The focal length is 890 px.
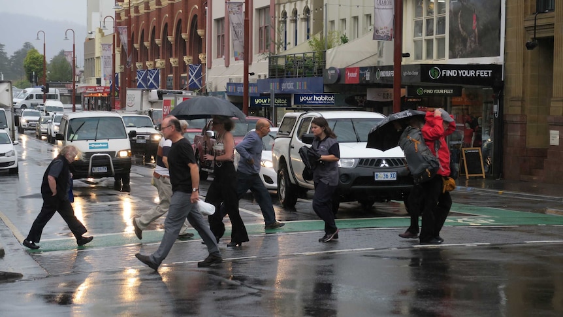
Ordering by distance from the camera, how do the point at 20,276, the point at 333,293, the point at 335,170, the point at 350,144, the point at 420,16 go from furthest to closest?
the point at 420,16 > the point at 350,144 > the point at 335,170 > the point at 20,276 > the point at 333,293

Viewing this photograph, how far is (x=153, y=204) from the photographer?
18.5m

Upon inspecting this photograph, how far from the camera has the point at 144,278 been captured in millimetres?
9750

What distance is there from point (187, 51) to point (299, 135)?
48.2 meters

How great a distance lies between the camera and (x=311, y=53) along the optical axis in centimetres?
3831

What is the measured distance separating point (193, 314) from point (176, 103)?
104 feet

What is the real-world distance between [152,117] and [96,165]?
2113 cm

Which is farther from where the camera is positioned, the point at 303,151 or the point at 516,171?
the point at 516,171

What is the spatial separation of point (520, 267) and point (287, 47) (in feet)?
121

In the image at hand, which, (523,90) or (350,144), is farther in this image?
(523,90)

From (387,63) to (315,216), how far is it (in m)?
18.7

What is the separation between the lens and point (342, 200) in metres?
15.9

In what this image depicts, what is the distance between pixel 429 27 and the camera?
31188 millimetres

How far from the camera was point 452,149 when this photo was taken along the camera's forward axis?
27500mm

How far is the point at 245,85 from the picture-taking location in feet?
116

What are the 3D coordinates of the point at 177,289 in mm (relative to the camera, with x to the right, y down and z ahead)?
(-1045, 1326, 8977)

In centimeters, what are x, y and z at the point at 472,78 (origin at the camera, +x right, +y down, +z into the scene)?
(571, -238, 2658)

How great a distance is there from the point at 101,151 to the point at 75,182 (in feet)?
7.27

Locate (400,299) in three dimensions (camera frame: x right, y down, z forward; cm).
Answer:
(109, 130, 816)

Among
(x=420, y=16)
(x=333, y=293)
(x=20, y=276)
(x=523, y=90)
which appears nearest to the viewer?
(x=333, y=293)

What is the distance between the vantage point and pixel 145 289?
9.02 m

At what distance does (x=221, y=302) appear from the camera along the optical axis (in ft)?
27.0

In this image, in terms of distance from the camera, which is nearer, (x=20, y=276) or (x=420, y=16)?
(x=20, y=276)
